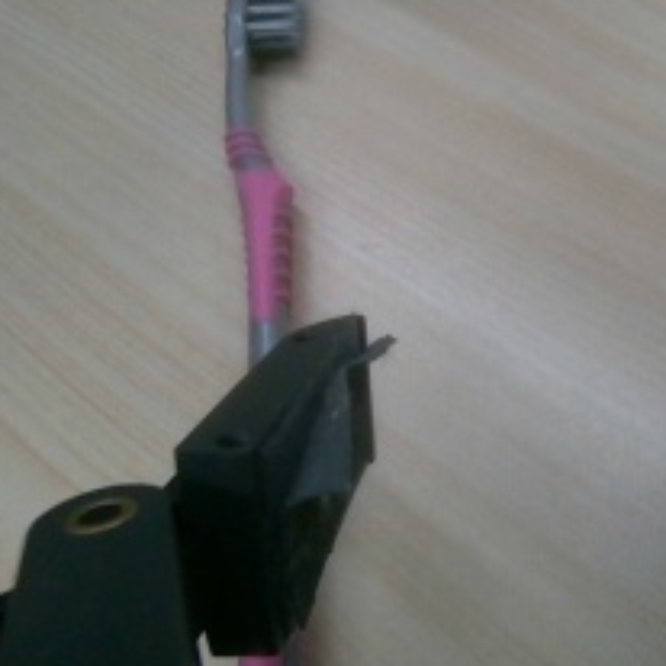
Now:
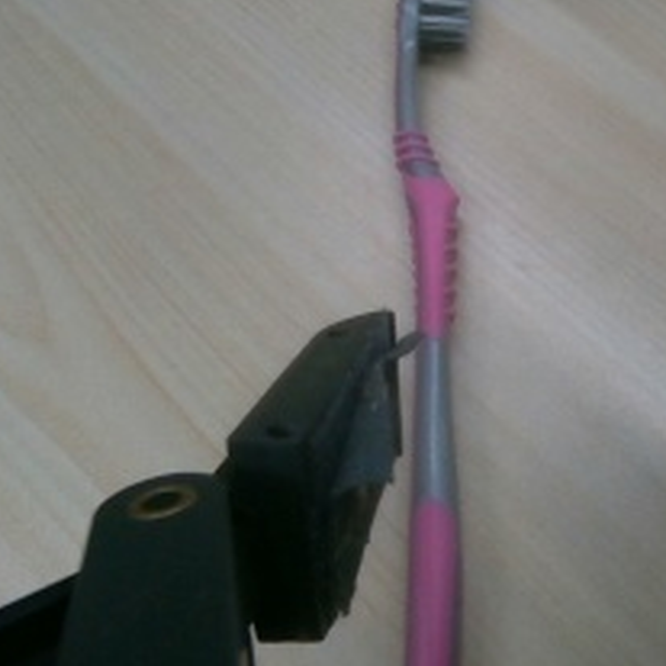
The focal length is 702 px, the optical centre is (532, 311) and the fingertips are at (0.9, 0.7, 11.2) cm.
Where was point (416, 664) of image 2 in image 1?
out of view
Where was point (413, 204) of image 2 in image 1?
[243, 197]
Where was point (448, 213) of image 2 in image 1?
[280, 202]
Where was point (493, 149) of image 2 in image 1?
[332, 142]
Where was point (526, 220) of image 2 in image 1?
[365, 202]
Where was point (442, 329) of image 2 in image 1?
[275, 311]
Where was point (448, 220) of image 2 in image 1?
[280, 208]
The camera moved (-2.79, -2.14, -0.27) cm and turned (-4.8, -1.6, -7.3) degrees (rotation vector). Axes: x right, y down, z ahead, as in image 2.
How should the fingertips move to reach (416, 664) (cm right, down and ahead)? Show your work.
Match in image 1: out of view, so can't triangulate
Depth ~ 12.1 cm
Right of the camera = (x - centre x) * depth / focal length = (416 - 532) * 12.1 / 702 = -2.0 cm
Down from the camera = (y - centre y) * depth / focal length = (664 - 311) * 12.1 / 702 = 6.1 cm
Offset = (right, down, depth) - fingertips = (-2.0, 6.1, 12.1) - (0.9, 0.7, 11.2) = (-2.9, 5.4, 0.9) cm
If I closed now, would that point be between the fingertips? no
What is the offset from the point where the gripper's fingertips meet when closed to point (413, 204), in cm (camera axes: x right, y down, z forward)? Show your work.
Match in image 1: (243, 197)
Lens distortion: small
With the camera's turn undone = (243, 197) rotated by (4.8, 1.6, 7.3) degrees = (281, 102)
Shift in x = 281 - 413 = -132 px
Pixels from centre = 281 - 532 = -251 px
Depth = (focal length * move right - pixels from centre * move ahead) / shift = (702 * (-2.79) - (-251) * (-0.27)) / (-132) = (-1958.58 - 67.77) / (-132) = -2026.35 / (-132) = 15.4 cm
Right of the camera = (x - centre x) * depth / focal length = (413 - 532) * 15.4 / 702 = -2.6 cm
Down from the camera = (y - centre y) * depth / focal length = (204 - 311) * 15.4 / 702 = -2.3 cm
Offset = (right, down, depth) - fingertips = (-2.6, -2.3, 15.4) - (0.9, 0.7, 11.2) = (-3.5, -3.0, 4.2) cm
If I closed now, would that point be between the fingertips? no
